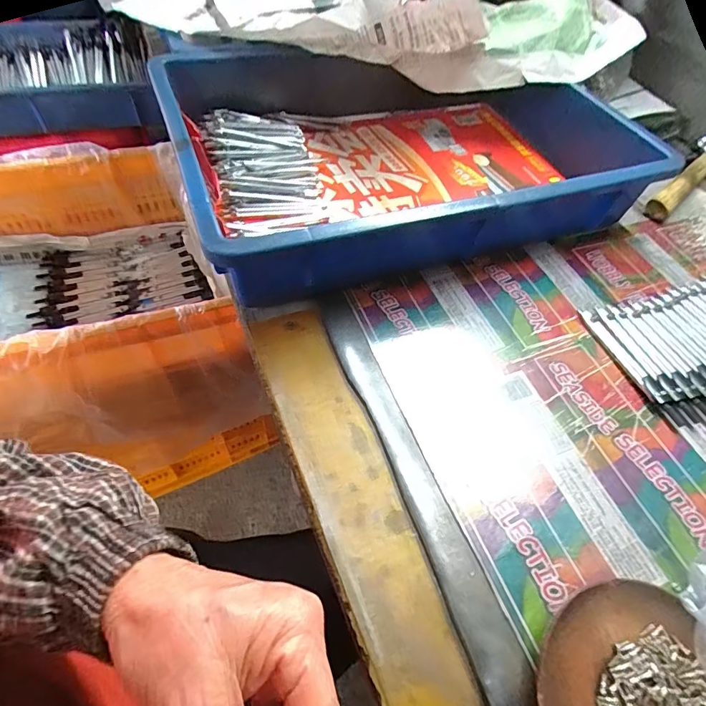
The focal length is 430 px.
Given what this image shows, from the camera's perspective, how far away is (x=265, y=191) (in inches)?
16.33

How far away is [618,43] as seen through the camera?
45.5 centimetres

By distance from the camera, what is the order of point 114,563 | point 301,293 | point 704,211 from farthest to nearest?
point 704,211 > point 301,293 > point 114,563

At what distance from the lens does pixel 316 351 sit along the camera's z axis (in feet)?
1.058

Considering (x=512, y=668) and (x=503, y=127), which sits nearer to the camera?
(x=512, y=668)

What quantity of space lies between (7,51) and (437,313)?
0.878 meters

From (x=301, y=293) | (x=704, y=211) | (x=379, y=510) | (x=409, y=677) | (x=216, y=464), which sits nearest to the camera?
(x=409, y=677)

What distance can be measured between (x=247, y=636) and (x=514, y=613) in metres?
0.149

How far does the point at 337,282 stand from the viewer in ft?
1.122

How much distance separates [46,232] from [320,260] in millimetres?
603

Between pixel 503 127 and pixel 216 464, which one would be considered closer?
pixel 503 127

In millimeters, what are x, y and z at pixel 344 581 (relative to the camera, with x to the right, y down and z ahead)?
(-5, 125, 236)

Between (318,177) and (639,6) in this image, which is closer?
(318,177)

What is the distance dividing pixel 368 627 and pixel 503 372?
19.7 cm

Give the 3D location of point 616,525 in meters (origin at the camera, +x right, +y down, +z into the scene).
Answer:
(0.166, 0.109, 0.271)

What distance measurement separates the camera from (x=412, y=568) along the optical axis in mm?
245

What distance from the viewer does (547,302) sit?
376mm

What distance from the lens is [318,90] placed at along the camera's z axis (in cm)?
46.8

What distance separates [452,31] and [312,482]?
41.7 centimetres

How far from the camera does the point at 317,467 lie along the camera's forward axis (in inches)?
10.75

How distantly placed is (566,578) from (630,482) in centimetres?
8.5

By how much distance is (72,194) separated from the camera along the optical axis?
2.158ft

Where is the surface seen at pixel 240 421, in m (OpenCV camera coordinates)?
(-0.174, 0.106, 0.667)
